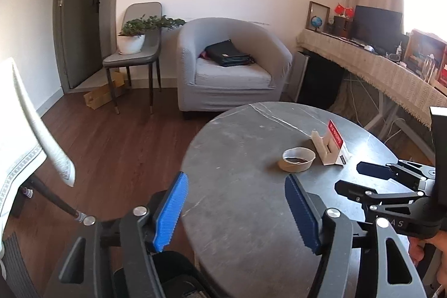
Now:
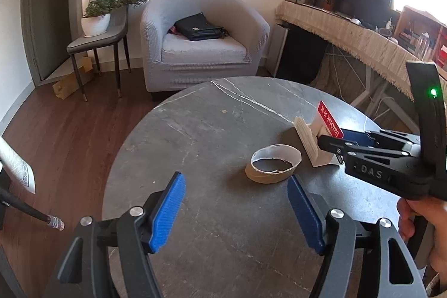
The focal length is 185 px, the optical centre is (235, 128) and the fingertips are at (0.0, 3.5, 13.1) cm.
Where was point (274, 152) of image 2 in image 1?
[297, 152]
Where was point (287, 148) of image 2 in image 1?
[305, 150]
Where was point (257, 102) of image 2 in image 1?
[284, 121]
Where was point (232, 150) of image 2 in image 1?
[267, 152]
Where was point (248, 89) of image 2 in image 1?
[277, 112]
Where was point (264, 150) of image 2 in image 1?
[291, 150]
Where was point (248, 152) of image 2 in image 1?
[279, 152]
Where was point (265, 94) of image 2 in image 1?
[290, 116]
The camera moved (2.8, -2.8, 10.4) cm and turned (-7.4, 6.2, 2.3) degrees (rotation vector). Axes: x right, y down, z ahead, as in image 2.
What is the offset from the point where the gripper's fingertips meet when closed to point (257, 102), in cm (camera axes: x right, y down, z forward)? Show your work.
Same point in image 1: (284, 121)
Lens distortion: small
Without the rotation = (284, 121) rotated by (7.4, -6.2, -2.3) degrees = (263, 96)
Shift in x = 263 - 257 = 6 px, too small to triangulate
Depth ≈ 29.5 cm
Right of the camera = (x - centre x) × depth / focal length = (257 - 235) × 29.5 / 185 = 3.5 cm
Down from the camera = (y - centre y) × depth / focal length = (102 - 128) × 29.5 / 185 = -4.1 cm
Offset = (right, down, depth) - fingertips = (3.5, -4.1, 29.5) - (0.0, 3.5, 13.1) = (3.5, -7.6, 16.4) cm
Between the fingers? no
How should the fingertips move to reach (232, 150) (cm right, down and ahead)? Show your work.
Same point in image 1: (267, 152)
Lens distortion: small
Without the rotation = (267, 152) rotated by (7.4, -6.2, -2.3) degrees = (247, 127)
Shift in y = 127 - 150 = -23 px
Pixels from centre = 127 - 128 = -1 px
Depth = (focal length × move down - pixels from centre × move ahead) / shift = (185 × (-2.8) - (-1) × 10.4) / (-23) = (-518 - (-10.4)) / (-23) = -507.6 / (-23) = 22.1 cm
Right of the camera = (x - centre x) × depth / focal length = (232 - 235) × 22.1 / 185 = -0.4 cm
Down from the camera = (y - centre y) × depth / focal length = (150 - 128) × 22.1 / 185 = 2.6 cm
Offset = (right, down, depth) - fingertips = (-0.4, 2.6, 22.1) - (0.0, 3.5, 13.1) = (-0.4, -0.9, 9.0) cm
Between the fingers? no
